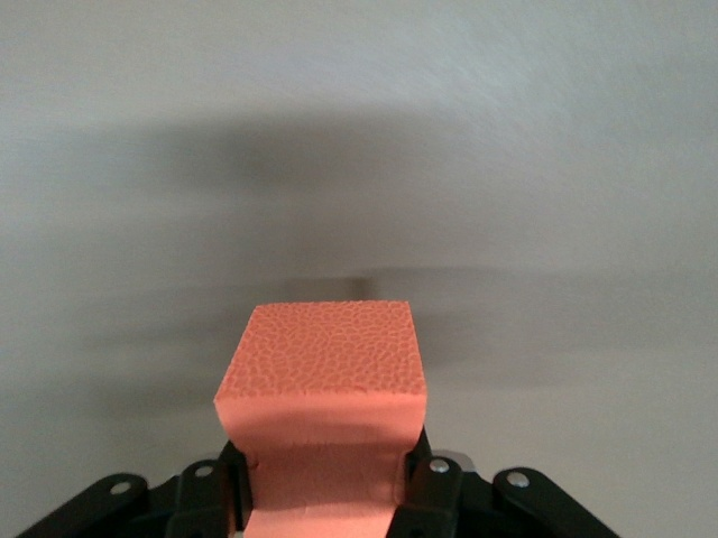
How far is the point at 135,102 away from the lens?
183 mm

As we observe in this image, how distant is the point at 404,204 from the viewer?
193 millimetres

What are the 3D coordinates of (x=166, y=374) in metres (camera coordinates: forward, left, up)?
(0.230, 0.104, -0.055)

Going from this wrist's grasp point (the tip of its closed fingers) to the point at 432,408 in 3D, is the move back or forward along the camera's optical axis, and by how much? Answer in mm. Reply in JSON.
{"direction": "forward", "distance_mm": 67}

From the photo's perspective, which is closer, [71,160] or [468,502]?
[468,502]

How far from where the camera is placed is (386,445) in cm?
12.8

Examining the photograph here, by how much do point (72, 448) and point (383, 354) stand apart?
22.2 centimetres

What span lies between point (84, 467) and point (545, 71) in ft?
1.049

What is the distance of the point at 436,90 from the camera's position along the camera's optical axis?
17.7cm

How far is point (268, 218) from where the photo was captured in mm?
198

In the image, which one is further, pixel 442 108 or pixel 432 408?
pixel 432 408

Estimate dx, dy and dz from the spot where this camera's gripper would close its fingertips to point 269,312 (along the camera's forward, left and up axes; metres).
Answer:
(0.000, 0.024, 0.044)

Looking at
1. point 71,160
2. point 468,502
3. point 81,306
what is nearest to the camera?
point 468,502

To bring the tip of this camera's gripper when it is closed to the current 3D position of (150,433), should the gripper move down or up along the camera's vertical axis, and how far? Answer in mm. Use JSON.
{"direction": "down", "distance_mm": 32}

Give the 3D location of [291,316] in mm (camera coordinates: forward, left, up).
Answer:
(160, 26, -17)

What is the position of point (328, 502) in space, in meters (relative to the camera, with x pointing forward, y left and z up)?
(0.137, 0.011, -0.074)

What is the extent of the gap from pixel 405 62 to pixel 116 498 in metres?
0.173

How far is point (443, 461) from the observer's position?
116mm

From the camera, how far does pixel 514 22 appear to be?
0.167 meters

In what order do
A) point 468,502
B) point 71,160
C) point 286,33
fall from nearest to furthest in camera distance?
point 468,502, point 286,33, point 71,160

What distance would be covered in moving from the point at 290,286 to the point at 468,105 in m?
0.113

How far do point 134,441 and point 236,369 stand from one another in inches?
6.30

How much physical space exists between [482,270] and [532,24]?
0.103 meters

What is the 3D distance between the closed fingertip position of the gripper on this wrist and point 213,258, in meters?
0.098

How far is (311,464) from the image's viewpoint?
0.131 metres

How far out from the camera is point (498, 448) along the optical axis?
0.238 metres
